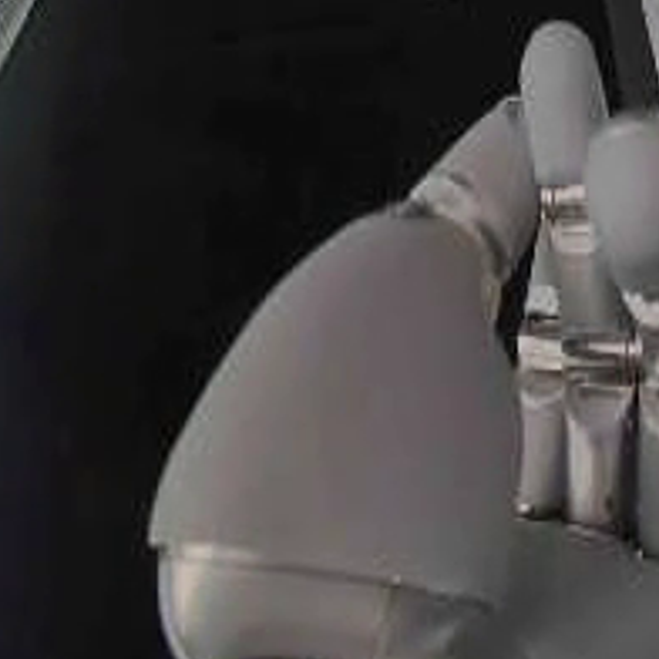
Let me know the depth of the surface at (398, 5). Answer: About 72.4 centimetres.
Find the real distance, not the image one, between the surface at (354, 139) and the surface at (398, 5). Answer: About 23.6 centimetres.
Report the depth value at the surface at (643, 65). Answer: About 30.6 centimetres.
